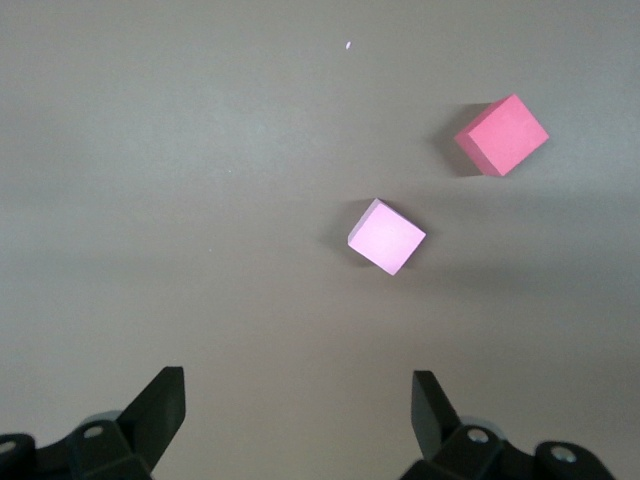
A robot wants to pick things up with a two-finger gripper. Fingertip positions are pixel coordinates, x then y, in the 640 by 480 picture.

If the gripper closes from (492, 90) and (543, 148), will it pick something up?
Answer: Yes

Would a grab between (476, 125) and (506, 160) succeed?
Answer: No

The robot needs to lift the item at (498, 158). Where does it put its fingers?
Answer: [[473, 106], [521, 168]]

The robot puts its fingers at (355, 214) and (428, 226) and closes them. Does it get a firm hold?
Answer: Yes

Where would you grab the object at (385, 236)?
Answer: [[355, 214], [413, 255]]

